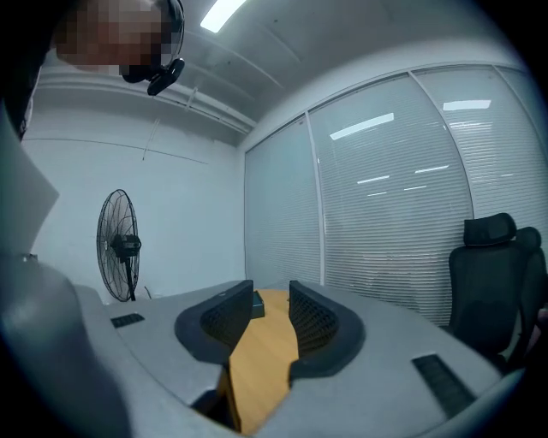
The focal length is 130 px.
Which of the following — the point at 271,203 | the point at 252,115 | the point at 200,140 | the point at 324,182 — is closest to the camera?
the point at 324,182

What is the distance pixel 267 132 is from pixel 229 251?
5.894ft

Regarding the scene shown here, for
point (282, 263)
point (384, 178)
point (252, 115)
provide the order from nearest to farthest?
point (384, 178) → point (282, 263) → point (252, 115)

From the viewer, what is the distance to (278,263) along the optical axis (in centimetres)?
133.3

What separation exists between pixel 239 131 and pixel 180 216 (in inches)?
64.41

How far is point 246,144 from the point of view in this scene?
6.482 ft

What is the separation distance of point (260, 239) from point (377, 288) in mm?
1251

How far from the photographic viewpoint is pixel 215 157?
6.244 feet

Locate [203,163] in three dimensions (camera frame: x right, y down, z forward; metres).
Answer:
(-1.042, -0.826, 1.754)

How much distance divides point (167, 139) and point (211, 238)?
1.590 metres

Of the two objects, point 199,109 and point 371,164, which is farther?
point 199,109

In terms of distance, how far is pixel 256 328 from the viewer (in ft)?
1.427

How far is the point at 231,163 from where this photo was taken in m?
2.096

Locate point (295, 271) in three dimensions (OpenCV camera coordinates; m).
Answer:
(0.229, 0.514, 1.174)

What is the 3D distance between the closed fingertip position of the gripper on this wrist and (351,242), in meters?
0.963

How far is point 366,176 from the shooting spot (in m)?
0.803

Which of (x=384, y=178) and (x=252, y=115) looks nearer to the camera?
(x=384, y=178)

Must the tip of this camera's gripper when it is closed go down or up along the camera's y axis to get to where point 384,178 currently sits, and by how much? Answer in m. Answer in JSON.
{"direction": "up", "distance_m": 0.328}

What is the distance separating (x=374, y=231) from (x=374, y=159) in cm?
52.3

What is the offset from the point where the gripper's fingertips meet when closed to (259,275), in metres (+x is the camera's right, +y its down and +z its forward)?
(-0.143, 0.671, 1.425)

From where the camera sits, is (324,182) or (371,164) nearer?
(371,164)

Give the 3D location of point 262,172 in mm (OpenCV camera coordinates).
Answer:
(-123, -596, 1629)

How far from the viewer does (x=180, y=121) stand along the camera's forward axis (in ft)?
4.992

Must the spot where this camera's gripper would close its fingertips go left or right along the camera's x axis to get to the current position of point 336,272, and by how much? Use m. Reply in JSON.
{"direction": "right", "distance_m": 0.510}

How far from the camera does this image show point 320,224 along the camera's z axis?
1035 mm

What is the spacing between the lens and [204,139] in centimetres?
179.5

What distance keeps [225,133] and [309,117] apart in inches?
64.90
